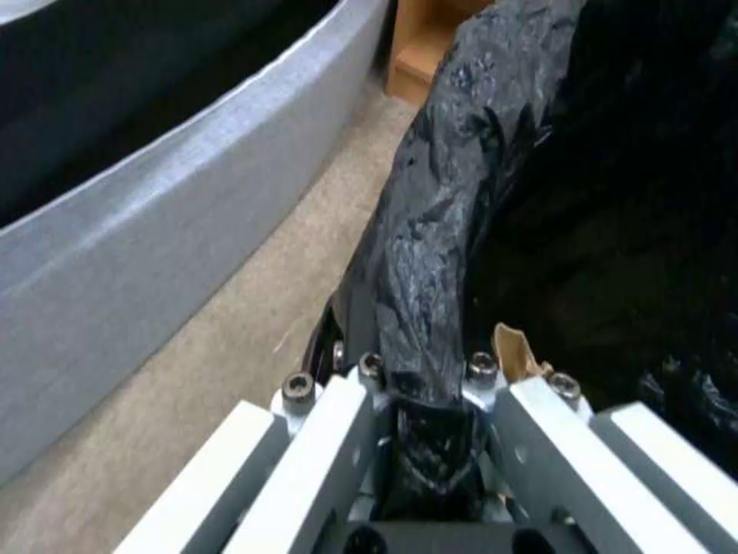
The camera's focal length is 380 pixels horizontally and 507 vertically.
**Which is closer to the camera if you compare the spot at pixel (69,468) and the spot at pixel (202,325)?**
the spot at pixel (69,468)

**What is the depth value of the spot at pixel (243,101)? Round it.**
17 inches

**Depth to the spot at pixel (377,181), please. Round it.**
27 inches

**If I'm looking through this camera, how far away is the spot at pixel (53,493)? Round it.**
15 inches

**Relative to the camera, is the spot at pixel (290,178) farther off than the spot at pixel (166,305)? Yes or no?**
yes

